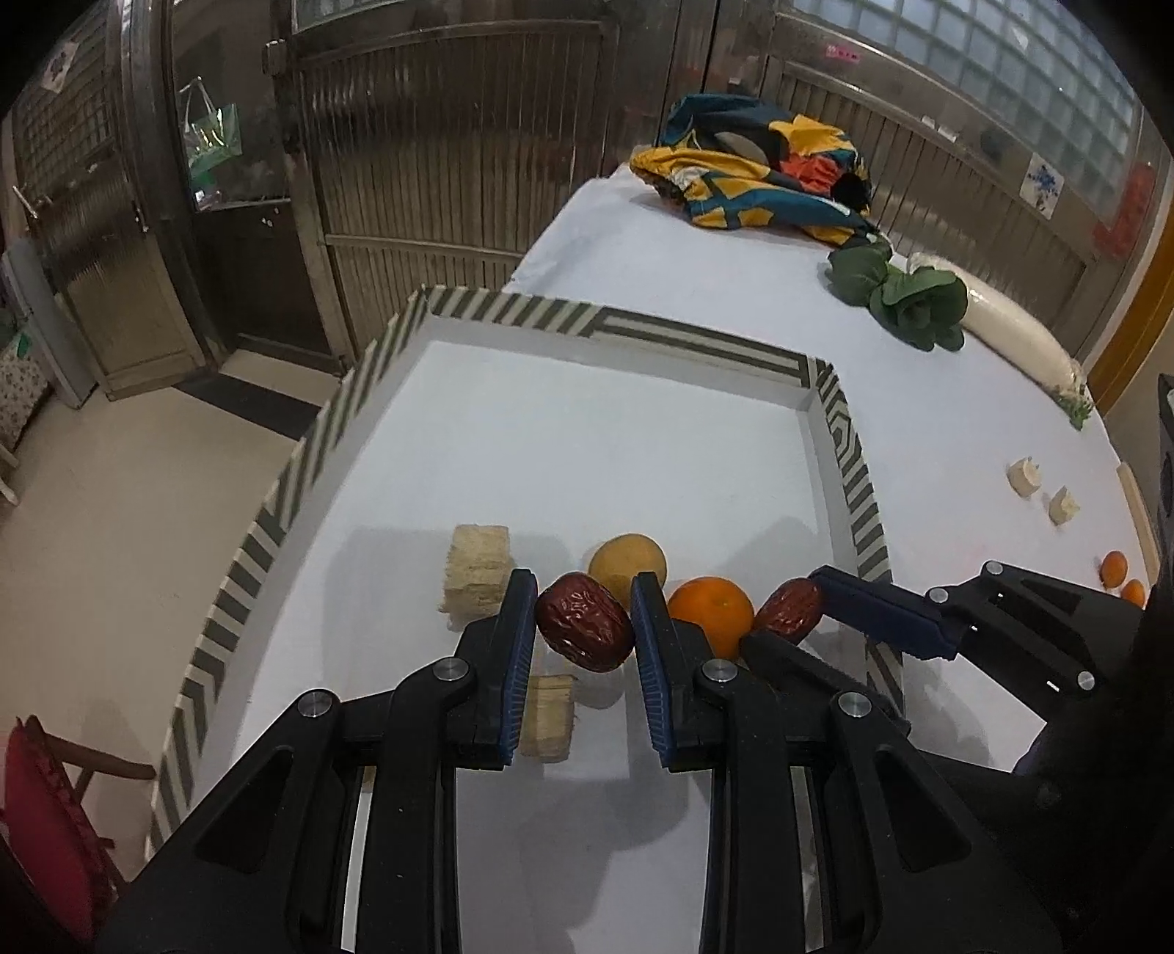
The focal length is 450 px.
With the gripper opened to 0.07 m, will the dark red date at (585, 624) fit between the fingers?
yes

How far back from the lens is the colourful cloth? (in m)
0.360

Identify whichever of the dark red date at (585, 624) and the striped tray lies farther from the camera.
striped tray

